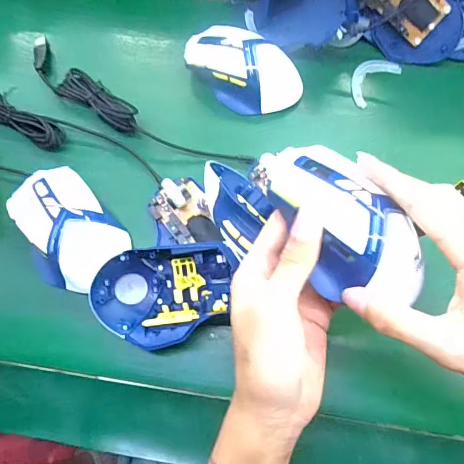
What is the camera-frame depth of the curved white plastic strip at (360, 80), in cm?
42.1
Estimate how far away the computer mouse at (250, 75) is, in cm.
40.0
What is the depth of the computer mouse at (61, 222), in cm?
34.5
